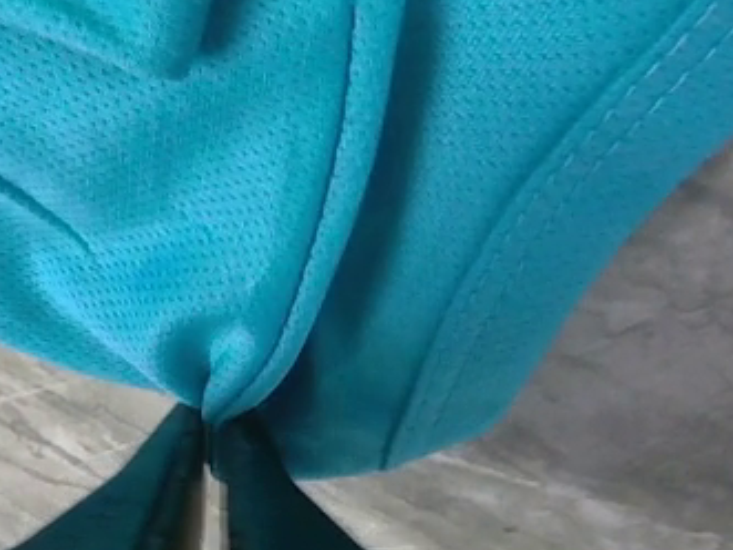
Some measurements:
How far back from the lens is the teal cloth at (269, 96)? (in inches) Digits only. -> 4.1
